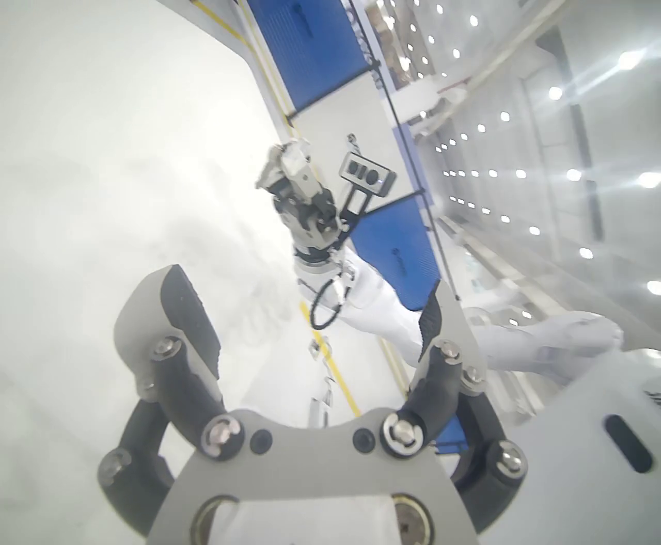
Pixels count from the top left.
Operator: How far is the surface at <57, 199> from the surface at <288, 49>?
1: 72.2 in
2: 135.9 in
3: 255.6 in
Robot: 2: 135.9 in
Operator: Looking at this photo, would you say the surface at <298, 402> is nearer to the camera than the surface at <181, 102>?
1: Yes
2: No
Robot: 2: No
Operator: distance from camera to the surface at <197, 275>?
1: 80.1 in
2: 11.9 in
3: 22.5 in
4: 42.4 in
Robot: 2: 11.9 in
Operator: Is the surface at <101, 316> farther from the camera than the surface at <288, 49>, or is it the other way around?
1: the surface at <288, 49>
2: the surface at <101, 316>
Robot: 1: the surface at <288, 49>
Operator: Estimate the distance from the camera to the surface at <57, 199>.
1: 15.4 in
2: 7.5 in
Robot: 2: 7.5 in
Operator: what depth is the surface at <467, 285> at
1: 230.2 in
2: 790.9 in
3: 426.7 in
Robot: 1: 230.2 in
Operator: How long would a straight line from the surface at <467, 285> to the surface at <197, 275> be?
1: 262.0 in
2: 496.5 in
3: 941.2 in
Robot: 1: 262.0 in
